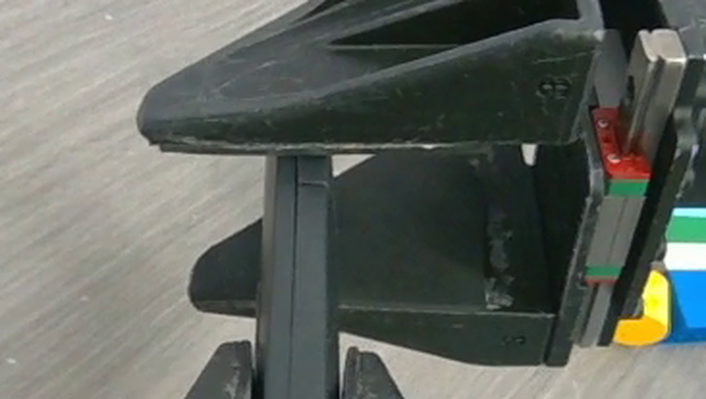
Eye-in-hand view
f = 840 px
farther from lens, the surface at [18, 226] or the surface at [361, 266] = the surface at [18, 226]
the surface at [24, 203] vs the surface at [409, 68] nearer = the surface at [409, 68]
the surface at [340, 251] distance to camera = 185 mm
depth reading for the surface at [265, 91] = 151 mm
the surface at [340, 251] to the surface at [409, 68] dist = 57 mm
the surface at [114, 299] camera depth = 386 mm
